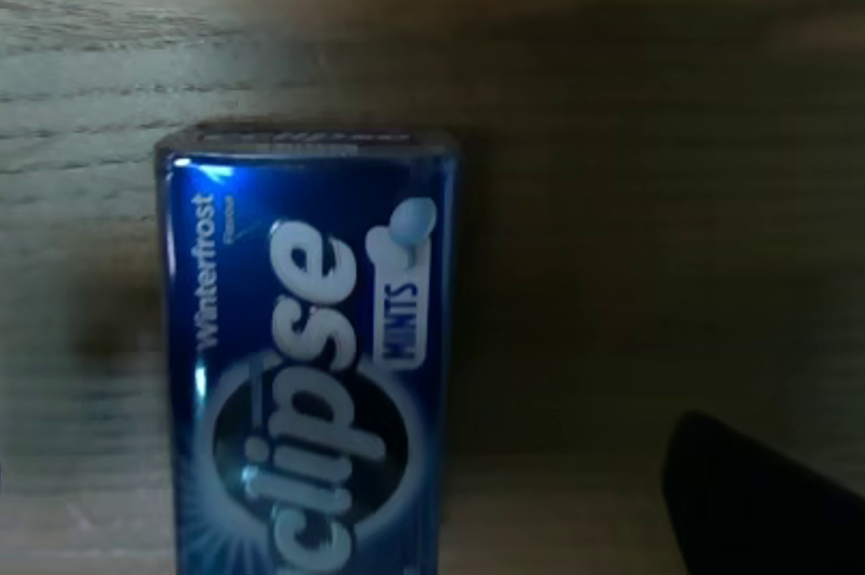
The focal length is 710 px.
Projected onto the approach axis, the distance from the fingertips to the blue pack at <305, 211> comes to 0.7 centimeters.
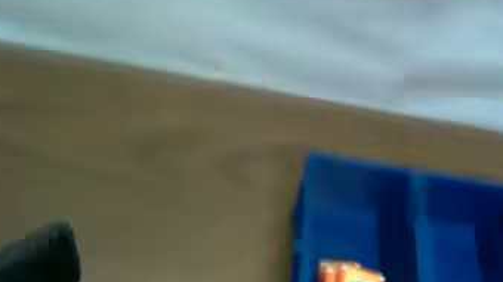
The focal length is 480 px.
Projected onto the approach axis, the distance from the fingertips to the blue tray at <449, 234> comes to 29.7 centimeters.
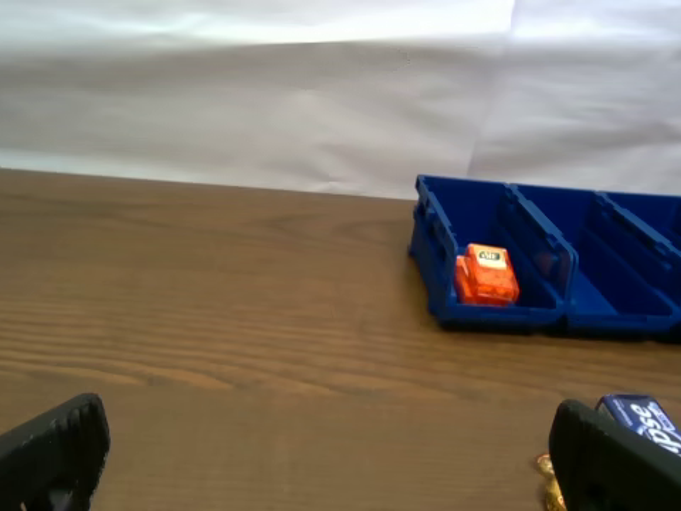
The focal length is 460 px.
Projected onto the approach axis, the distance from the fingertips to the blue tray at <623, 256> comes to 33.6 centimeters.
